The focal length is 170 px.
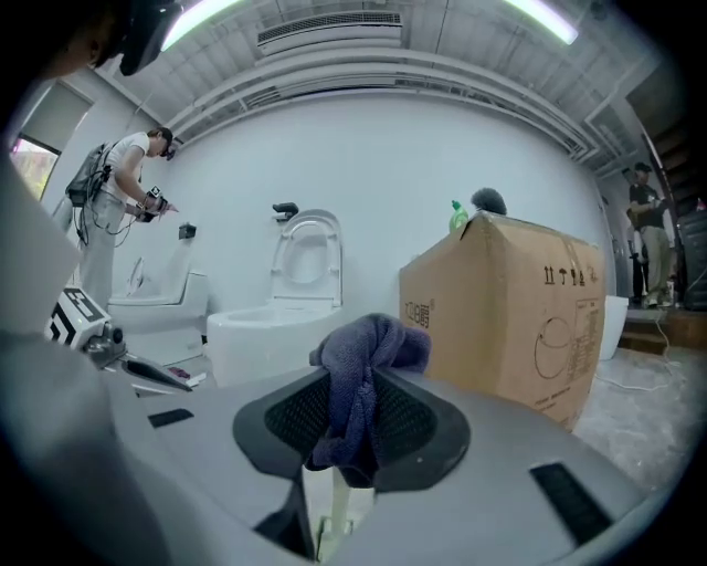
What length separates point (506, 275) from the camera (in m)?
0.236

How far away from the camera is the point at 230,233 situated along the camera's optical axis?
3.782 feet

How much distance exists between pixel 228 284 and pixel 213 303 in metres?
0.228

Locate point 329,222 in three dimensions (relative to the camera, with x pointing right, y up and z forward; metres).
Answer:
(-0.134, 0.323, 0.846)

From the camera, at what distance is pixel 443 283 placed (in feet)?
1.353

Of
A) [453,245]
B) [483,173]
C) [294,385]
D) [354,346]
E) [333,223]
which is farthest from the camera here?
[483,173]

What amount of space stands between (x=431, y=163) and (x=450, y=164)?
6.71 inches

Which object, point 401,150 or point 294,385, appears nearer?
point 294,385

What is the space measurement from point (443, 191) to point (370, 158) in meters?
0.610

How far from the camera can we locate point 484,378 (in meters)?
0.236

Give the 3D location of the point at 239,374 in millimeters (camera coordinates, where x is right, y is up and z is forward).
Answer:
(-256, -200, 299)

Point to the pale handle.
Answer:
[327, 515]

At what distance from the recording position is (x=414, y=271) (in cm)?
68.8

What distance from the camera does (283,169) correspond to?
1151 mm

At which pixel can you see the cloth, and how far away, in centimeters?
(365,349), 9.6 centimeters

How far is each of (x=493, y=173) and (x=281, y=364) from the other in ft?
6.372

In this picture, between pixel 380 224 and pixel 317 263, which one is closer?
pixel 317 263

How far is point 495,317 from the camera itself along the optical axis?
9.45 inches

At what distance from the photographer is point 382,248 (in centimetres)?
106.8
